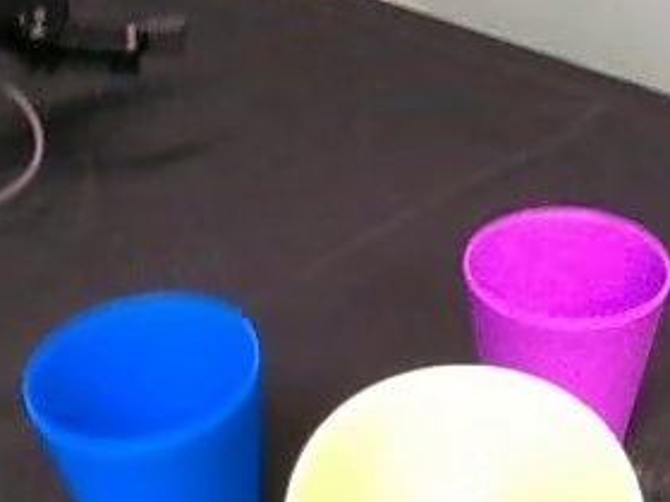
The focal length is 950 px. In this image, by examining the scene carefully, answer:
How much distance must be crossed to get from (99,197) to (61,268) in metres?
0.068

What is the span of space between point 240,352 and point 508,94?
36.5 centimetres

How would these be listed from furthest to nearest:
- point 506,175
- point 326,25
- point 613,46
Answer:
point 613,46
point 326,25
point 506,175

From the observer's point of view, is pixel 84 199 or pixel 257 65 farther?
pixel 257 65

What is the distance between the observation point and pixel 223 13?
747 mm

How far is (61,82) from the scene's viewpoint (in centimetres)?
64.6

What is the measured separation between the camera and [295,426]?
0.352m

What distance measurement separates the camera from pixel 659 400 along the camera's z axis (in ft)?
1.139

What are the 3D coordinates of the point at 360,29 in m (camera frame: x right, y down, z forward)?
(0.019, -0.164, 0.700)

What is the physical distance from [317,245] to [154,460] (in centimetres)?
23.0

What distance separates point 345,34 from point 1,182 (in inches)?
10.94

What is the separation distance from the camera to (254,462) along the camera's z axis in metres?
0.270

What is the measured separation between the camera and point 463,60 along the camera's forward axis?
25.17 inches

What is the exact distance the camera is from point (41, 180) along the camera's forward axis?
0.531 m

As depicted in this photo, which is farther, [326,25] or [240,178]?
[326,25]

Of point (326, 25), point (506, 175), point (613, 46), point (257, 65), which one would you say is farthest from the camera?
point (613, 46)

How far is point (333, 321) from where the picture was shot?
0.404m

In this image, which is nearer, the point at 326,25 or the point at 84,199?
the point at 84,199

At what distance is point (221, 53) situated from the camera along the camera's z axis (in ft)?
2.207

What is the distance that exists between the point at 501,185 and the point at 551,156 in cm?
4.2

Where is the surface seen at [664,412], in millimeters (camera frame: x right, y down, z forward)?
(122, 60, 341)

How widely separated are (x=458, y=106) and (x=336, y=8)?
21.0cm

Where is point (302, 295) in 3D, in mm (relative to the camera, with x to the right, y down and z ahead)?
(-14, 20, 423)
